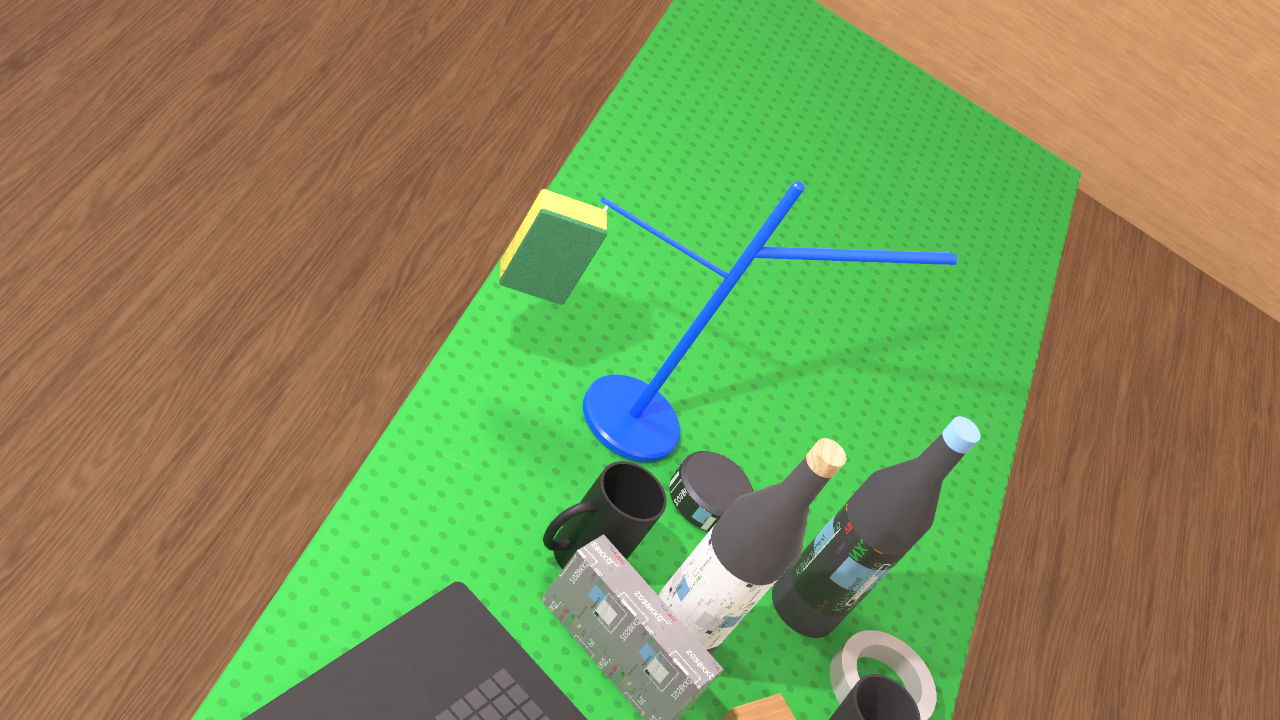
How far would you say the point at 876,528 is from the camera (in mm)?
1759

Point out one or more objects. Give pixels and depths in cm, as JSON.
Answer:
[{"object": "bottle", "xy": [748, 549], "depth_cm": 164.2}]

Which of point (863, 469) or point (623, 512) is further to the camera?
point (863, 469)

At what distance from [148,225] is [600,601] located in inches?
65.66

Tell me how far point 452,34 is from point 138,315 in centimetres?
113.4

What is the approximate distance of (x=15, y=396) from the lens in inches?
108.34

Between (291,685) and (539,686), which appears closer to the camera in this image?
(291,685)

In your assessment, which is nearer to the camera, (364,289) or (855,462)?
(855,462)

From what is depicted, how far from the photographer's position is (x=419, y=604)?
166.5 centimetres

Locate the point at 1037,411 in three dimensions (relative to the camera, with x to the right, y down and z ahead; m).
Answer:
(0.838, 0.109, 3.904)

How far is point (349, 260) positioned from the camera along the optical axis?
3259mm

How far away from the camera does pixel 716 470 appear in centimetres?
191.8

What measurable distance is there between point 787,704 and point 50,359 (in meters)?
1.50

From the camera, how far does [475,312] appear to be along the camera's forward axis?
1.96 m

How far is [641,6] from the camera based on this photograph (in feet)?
13.86

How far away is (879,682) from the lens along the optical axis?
1731 millimetres

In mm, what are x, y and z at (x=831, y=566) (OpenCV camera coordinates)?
(187, 202, 1808)

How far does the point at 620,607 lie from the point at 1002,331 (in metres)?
0.89
